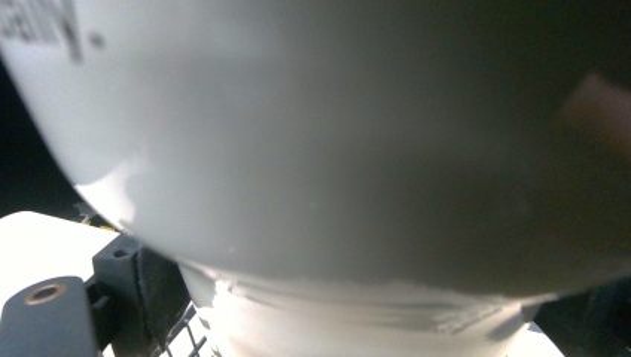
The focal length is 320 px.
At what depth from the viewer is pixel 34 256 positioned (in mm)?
444

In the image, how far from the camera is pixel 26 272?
0.418 metres

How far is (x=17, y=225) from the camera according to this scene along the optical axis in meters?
0.510

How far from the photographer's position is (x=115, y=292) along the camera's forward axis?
0.230 ft

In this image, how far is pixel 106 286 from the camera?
0.229 feet

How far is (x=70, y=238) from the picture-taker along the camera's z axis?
0.478 metres
